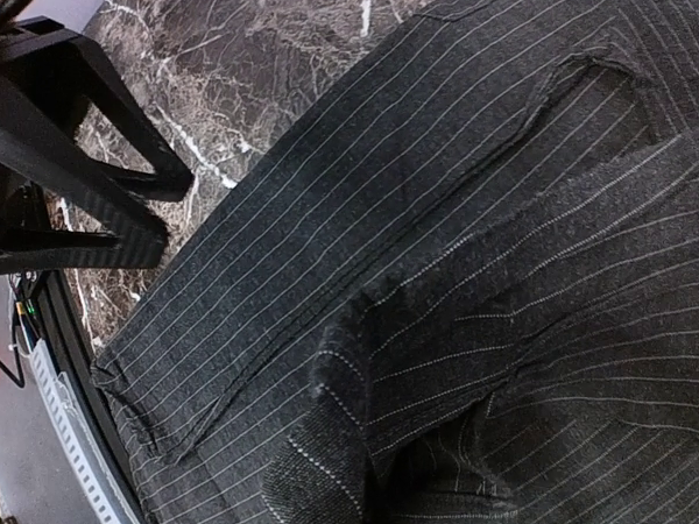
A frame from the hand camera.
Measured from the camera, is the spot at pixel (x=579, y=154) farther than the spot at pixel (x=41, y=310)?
No

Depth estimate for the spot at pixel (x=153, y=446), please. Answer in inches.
9.2 in

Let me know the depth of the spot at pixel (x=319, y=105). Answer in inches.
8.2 in

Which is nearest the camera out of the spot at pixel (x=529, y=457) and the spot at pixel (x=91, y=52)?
The spot at pixel (x=91, y=52)

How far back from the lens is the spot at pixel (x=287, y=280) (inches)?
8.4 in

